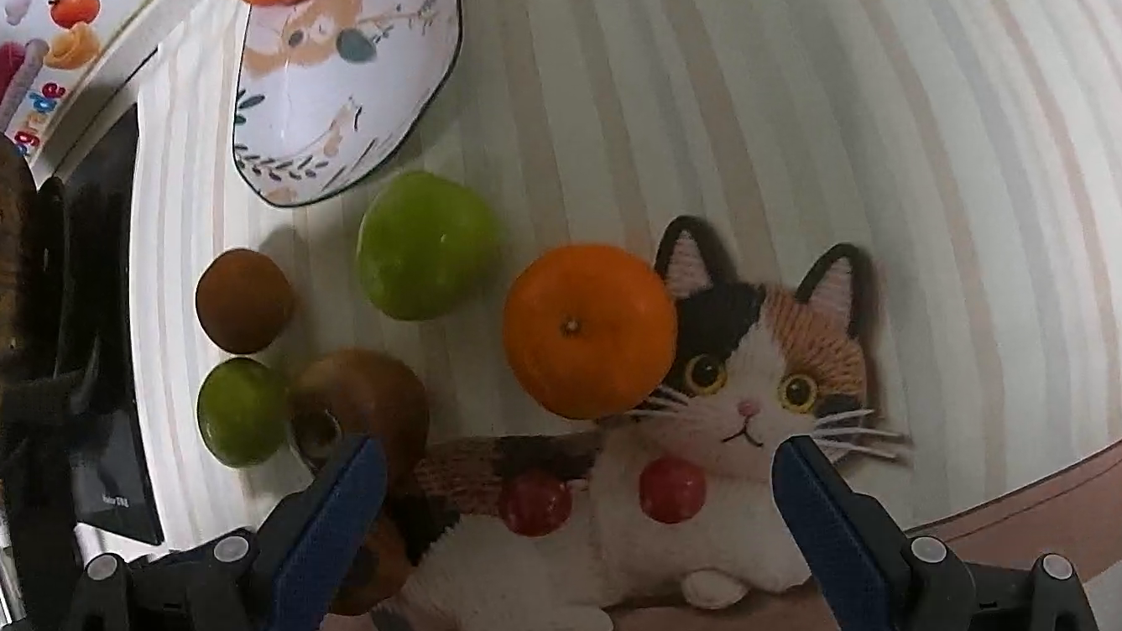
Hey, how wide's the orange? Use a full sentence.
The span of the orange from edge to edge is 61 mm.
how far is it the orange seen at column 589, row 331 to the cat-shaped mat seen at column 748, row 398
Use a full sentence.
Going straight from the orange to the cat-shaped mat covers 78 mm.
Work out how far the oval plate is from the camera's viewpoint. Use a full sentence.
As far as I can tell, the oval plate is 250 mm from the camera.
